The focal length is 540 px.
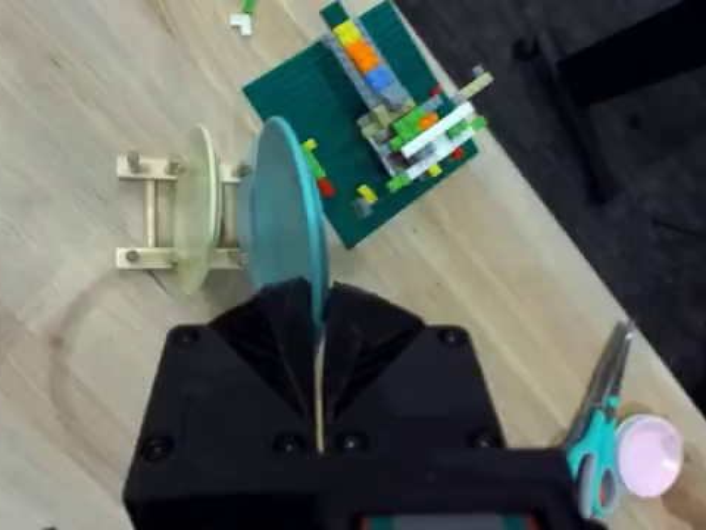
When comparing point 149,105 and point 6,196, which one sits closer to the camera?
point 6,196

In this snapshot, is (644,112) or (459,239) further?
(644,112)

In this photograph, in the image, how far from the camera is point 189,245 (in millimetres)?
355

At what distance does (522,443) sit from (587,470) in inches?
2.44

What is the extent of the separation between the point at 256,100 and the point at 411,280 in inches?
8.10

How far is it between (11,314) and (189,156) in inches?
6.89

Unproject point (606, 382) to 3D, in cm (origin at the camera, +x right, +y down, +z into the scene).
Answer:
(25.0, 11.6, 55.6)

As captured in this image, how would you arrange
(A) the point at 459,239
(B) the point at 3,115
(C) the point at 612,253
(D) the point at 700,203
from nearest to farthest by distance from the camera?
(B) the point at 3,115, (A) the point at 459,239, (C) the point at 612,253, (D) the point at 700,203

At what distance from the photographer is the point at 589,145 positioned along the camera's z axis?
5.125 ft

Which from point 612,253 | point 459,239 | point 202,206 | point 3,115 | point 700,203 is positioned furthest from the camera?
point 700,203

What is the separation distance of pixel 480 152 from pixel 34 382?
1.392 feet

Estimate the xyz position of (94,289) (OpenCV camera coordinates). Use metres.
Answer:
(-0.196, 0.018, 0.395)

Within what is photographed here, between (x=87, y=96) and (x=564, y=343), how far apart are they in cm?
48.5

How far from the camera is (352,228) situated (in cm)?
46.8

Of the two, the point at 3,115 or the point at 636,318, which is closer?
the point at 3,115

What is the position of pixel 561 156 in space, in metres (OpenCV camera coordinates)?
(0.614, -0.322, 1.642)

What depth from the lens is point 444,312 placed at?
1.651 feet

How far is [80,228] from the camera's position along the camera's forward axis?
0.391 metres

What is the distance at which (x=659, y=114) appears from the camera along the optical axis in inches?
70.59

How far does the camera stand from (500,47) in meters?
1.562

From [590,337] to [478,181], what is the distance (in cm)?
20.0

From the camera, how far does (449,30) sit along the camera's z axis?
150.2 centimetres

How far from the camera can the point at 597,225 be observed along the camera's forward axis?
1.699 m
